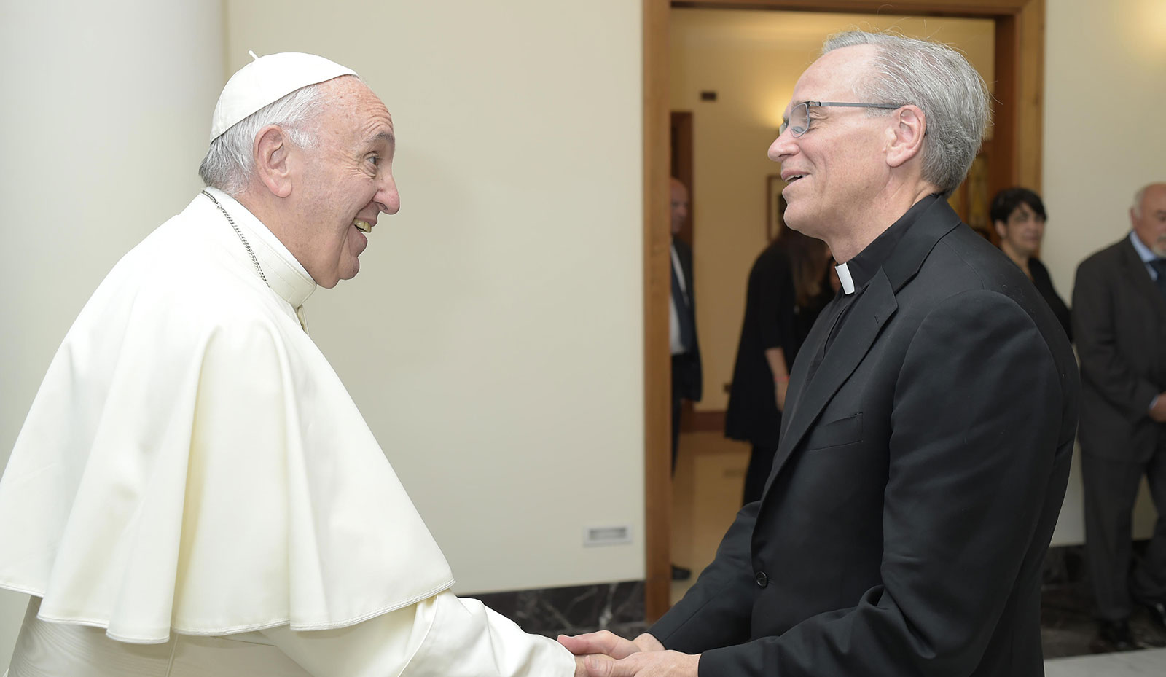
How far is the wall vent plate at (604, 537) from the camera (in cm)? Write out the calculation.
Edges: (584, 537), (630, 535)
Real size ≈ 20.5 cm
Size in the image = √((630 − 584)² + (537 − 535)²) = 46 px
Focal length ≈ 920 px
Depth = focal length × real size / size in the image = 920 × 20.5 / 46 = 410.0 cm
